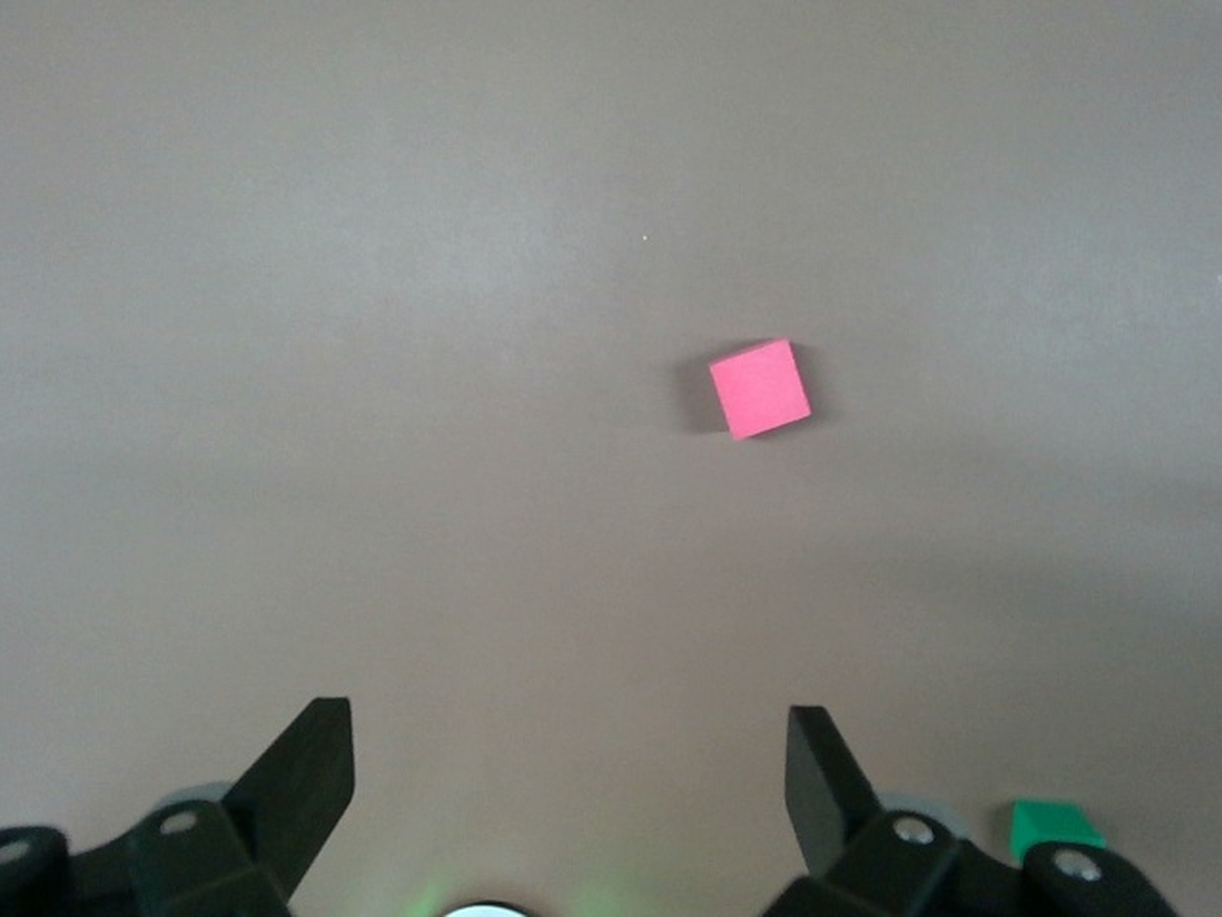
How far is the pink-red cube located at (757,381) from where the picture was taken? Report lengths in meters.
0.545

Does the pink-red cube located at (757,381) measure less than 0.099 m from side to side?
Yes

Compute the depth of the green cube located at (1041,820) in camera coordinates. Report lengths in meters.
0.615

